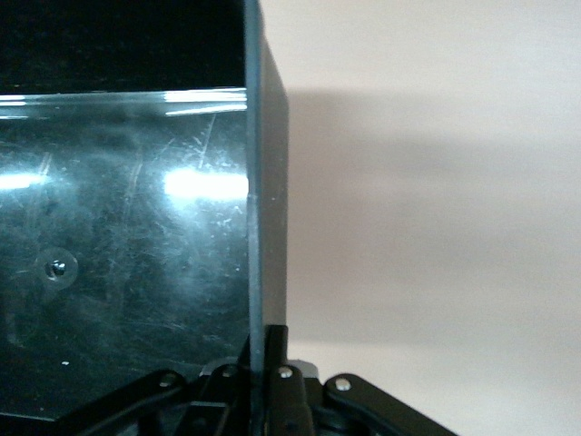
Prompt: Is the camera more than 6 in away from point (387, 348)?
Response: yes

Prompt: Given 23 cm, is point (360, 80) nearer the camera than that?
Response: no

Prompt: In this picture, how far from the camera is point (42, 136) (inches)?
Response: roughly 9.3 in

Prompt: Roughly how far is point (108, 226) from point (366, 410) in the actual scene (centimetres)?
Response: roughly 21.0 cm

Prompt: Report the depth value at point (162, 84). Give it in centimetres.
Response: roughly 20.7 cm

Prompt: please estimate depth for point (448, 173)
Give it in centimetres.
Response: roughly 32.3 cm

